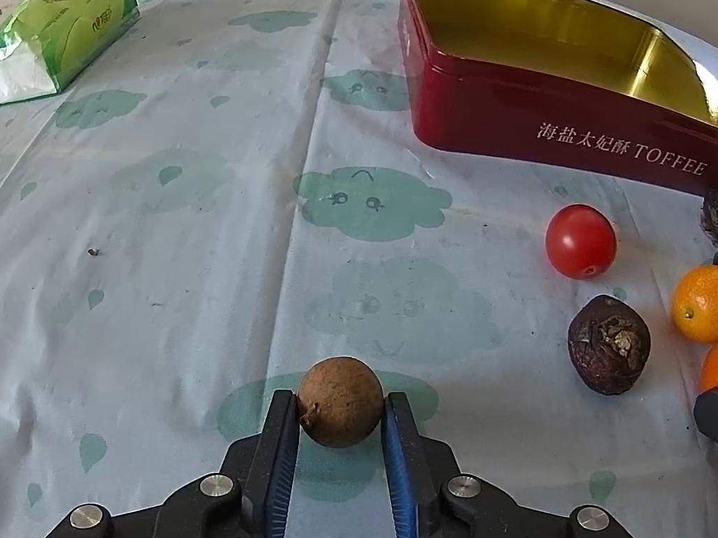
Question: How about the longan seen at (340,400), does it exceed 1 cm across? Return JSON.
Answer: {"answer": true}

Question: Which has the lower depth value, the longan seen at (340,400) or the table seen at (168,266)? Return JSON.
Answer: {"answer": "longan"}

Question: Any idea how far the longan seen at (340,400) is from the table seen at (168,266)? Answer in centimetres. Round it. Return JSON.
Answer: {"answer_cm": 10}

